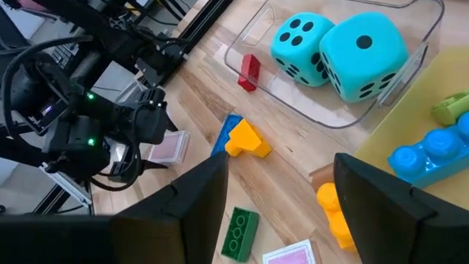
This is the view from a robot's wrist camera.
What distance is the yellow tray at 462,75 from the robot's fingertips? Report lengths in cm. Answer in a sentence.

From the end effector fingertips to the yellow tray at 462,75 it is 28.2 centimeters.

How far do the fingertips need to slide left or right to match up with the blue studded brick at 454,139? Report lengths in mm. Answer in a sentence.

Centering the tool tip on the blue studded brick at 454,139 calls for a sideways translation of 166 millimeters to the right.

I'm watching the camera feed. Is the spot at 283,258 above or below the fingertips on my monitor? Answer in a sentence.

In the camera image, the spot at 283,258 is below the fingertips.

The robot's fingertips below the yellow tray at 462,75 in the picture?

Yes.

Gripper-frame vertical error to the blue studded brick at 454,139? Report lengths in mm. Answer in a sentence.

The up/down move of the end effector in its own frame that lines it up with the blue studded brick at 454,139 is 46 millimeters down.

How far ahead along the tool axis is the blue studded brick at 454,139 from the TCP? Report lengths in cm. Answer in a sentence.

The fingertips would draw level with the blue studded brick at 454,139 after a forward move of 12.0 centimeters.

